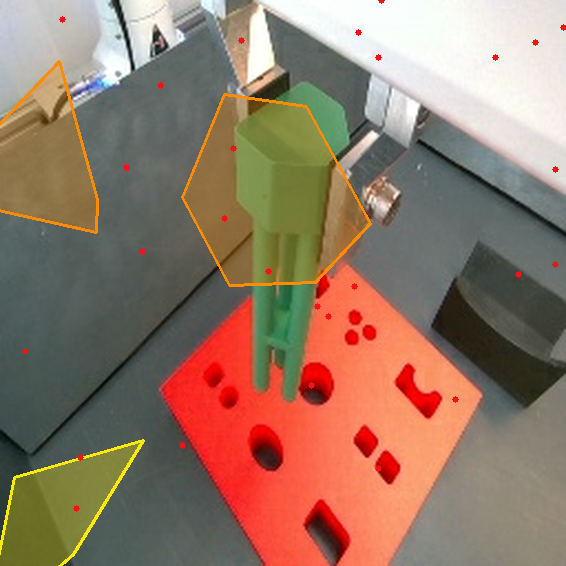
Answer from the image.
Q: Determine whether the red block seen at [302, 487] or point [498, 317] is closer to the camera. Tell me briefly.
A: That's the red block seen at [302, 487].
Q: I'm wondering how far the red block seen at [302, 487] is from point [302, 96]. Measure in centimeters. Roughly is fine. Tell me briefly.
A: Just about 25cm.
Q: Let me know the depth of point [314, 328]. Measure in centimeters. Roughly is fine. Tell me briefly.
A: Looks like 37cm.
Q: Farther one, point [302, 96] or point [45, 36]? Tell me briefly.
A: Looks like point [45, 36].
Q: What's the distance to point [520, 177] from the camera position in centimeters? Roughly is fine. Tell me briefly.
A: I'd say 52cm.
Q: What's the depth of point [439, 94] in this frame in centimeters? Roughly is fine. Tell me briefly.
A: Estimated at 7cm.
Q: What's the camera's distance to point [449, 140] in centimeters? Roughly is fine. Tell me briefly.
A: 56cm from the camera.
